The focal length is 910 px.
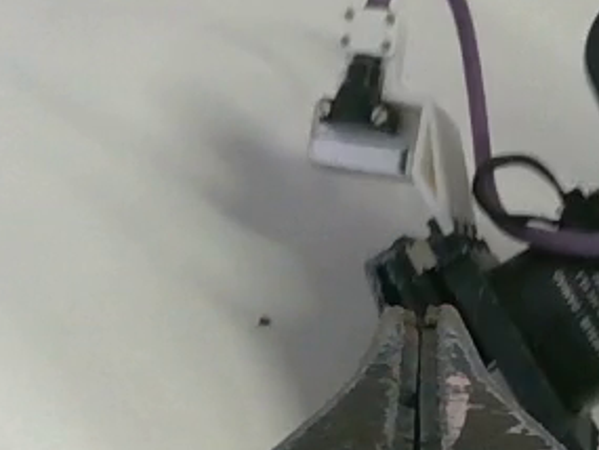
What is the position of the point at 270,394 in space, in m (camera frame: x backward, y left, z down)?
(-0.348, 0.010, 0.063)

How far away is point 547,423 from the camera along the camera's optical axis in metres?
0.258

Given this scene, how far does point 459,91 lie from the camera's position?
0.412 metres

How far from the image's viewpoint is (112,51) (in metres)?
0.394

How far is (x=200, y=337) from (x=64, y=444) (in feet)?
0.196

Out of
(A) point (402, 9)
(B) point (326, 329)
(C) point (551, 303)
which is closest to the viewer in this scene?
(C) point (551, 303)

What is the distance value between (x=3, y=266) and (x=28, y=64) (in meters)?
0.087

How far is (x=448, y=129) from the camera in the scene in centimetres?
31.4

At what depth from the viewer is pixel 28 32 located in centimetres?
39.3

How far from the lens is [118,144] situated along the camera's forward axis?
14.89 inches

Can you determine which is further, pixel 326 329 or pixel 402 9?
pixel 402 9

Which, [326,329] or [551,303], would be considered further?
[326,329]

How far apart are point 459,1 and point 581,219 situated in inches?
7.19

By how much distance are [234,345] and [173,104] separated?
106 mm

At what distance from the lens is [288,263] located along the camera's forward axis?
1.210ft

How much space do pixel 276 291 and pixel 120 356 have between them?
62 millimetres

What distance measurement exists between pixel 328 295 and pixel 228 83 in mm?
103

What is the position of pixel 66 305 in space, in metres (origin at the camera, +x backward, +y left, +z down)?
(-0.351, 0.084, 0.030)

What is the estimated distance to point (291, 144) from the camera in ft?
1.278

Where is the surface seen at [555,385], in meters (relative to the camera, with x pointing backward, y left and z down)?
(-0.266, -0.077, 0.048)

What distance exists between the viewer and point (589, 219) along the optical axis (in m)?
0.270

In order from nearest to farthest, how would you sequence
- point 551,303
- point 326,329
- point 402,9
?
1. point 551,303
2. point 326,329
3. point 402,9
